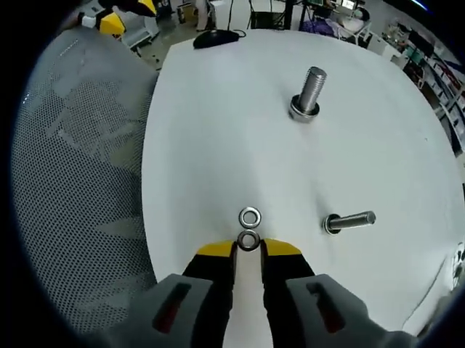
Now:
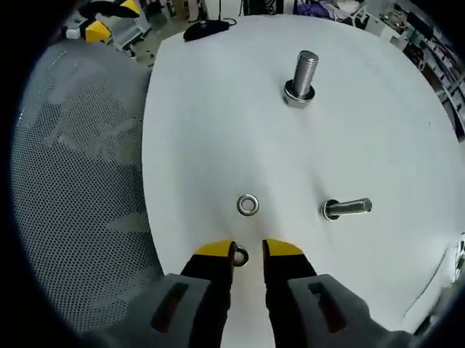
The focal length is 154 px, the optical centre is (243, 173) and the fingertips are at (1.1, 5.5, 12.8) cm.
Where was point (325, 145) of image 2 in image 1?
[328, 160]
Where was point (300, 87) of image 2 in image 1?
[306, 102]
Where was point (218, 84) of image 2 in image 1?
[225, 94]
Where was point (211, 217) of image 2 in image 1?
[210, 227]
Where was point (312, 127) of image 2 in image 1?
[316, 142]
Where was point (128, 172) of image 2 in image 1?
[125, 176]
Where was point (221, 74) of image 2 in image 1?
[228, 84]
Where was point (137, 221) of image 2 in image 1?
[131, 227]
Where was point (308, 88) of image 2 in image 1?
[314, 104]
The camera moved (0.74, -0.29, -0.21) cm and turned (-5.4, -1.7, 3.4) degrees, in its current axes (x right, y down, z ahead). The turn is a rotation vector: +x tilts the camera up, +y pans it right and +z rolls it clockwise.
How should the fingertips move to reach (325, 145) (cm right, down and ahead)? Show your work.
In image 1: (328, 160)
Lens distortion: too large to triangulate
Depth ~ 14.4 cm
Right of the camera ~ 8.7 cm
Down from the camera ~ -3.0 cm
From the fingertips = (right, down, depth) - fingertips = (8.7, -3.0, 14.4) - (1.1, 5.5, 12.8) = (7.6, -8.5, 1.6) cm
Between the fingers? no
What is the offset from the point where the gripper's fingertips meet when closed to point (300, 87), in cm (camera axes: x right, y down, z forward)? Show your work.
In image 1: (306, 102)
Lens distortion: large, but it has little effect on this depth
With the camera's turn undone = (306, 102) rotated by (5.4, 1.7, -3.4) degrees = (310, 78)
Shift in x = 310 - 300 = 10 px
Pixels from centre = 310 - 243 = 67 px
Depth = (focal length * move right - pixels from centre * move ahead) / shift = (154 * 0.74 - 67 * (-0.21)) / 10 = (113.96 - (-14.07)) / 10 = 128.03 / 10 = 12.8 cm
Right of the camera ~ 5.7 cm
Down from the camera ~ -8.6 cm
From the fingertips = (right, down, depth) - fingertips = (5.7, -8.6, 12.8) - (1.1, 5.5, 12.8) = (4.6, -14.1, 0.0) cm
Between the fingers? no
